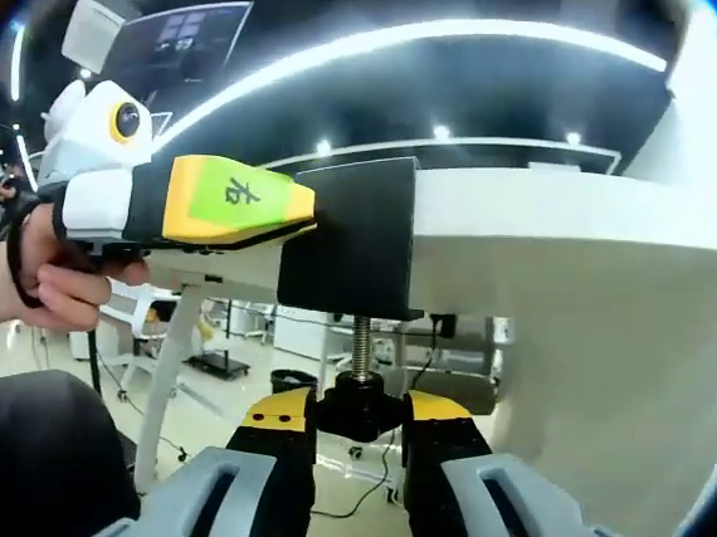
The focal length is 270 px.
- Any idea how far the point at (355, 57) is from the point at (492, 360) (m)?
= 2.71
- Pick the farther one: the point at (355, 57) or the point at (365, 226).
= point at (355, 57)
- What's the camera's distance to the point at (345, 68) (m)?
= 2.12
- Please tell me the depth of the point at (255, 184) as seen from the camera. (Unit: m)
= 0.07
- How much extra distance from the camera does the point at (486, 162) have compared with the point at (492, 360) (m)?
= 2.05
